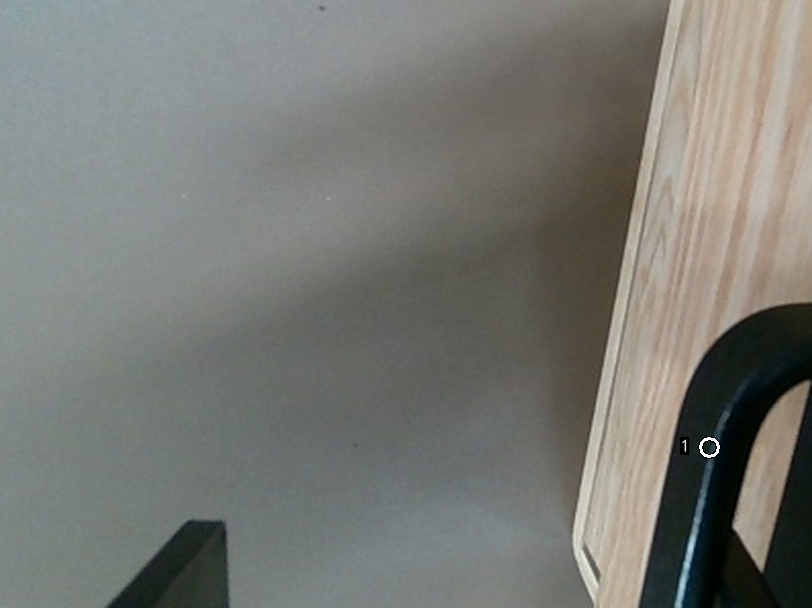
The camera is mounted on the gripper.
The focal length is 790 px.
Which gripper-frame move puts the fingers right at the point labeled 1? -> Right: 4.5 centimetres; up: 2.3 centimetres; back: 2.8 centimetres
